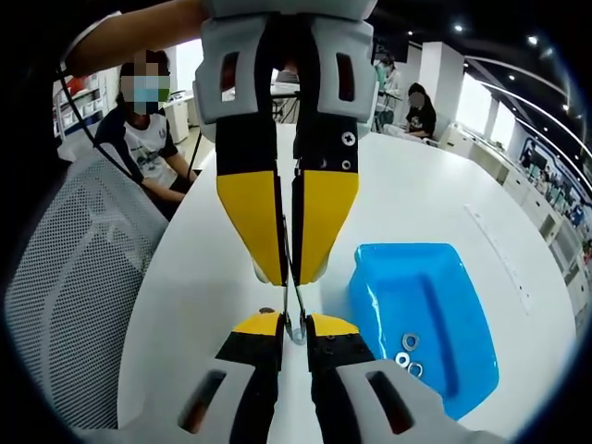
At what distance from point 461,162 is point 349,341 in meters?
0.918

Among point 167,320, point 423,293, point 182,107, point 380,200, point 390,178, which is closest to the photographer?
point 167,320

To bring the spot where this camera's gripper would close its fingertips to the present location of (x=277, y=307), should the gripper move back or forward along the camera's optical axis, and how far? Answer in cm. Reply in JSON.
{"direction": "forward", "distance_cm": 4.4}

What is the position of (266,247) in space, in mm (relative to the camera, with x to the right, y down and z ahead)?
(-13, 8, 76)

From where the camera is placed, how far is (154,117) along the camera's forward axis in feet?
1.732

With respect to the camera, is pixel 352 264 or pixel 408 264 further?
pixel 352 264

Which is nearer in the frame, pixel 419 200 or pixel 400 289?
pixel 400 289

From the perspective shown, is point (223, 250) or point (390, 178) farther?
point (390, 178)

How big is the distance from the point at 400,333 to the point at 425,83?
4652 millimetres

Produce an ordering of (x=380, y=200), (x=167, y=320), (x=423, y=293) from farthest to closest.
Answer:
(x=380, y=200) > (x=423, y=293) > (x=167, y=320)

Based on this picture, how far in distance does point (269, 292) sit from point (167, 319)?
109 millimetres

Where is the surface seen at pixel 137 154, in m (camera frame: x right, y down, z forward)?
(-0.579, -0.259, 0.489)

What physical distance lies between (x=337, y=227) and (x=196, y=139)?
3.446m

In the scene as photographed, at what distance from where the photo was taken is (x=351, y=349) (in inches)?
2.75

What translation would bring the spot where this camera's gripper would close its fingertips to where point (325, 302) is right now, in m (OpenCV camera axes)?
(0.021, 0.011, 0.051)

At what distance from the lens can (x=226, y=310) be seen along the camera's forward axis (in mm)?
162

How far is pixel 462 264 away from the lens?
0.146 metres

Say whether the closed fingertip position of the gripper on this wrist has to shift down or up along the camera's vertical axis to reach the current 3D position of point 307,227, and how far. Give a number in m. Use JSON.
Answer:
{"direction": "up", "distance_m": 0.061}

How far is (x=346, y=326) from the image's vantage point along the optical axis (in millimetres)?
86

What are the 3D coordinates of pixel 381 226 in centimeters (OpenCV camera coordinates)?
(11.7, 0.0, 26.0)

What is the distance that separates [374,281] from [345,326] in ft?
0.381

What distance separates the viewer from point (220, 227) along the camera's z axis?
24.1 cm

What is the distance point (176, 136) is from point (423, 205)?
136.06 inches

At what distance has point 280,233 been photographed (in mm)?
77

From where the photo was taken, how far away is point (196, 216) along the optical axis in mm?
253

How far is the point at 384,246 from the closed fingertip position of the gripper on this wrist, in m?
0.092

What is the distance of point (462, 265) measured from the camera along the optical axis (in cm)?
14.4
